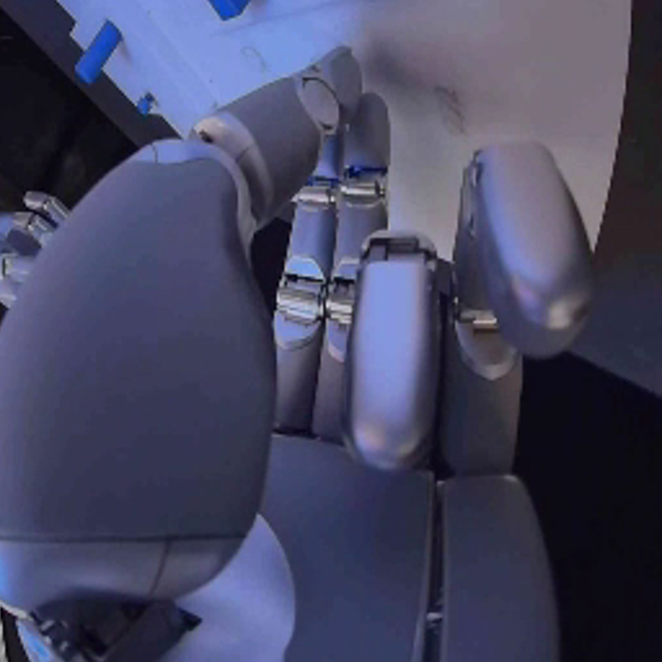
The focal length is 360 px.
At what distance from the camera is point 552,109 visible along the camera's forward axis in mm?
97

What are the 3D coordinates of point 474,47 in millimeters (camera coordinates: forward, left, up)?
(93, -50, 68)

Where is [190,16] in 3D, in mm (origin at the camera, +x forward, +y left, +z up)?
(142, 71, 134)

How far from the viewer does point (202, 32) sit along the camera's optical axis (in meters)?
0.151

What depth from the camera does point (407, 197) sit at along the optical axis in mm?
200

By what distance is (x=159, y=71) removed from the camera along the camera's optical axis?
198 millimetres

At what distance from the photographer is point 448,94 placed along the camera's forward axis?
0.381 feet

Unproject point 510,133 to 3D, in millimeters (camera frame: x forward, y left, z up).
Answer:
(116, -71, 54)

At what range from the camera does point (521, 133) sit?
0.113 meters

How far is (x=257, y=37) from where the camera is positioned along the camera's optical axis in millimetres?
138

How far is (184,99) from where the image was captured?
23.1 cm

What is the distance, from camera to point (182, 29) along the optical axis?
15.6 cm

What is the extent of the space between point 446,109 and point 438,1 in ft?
0.136
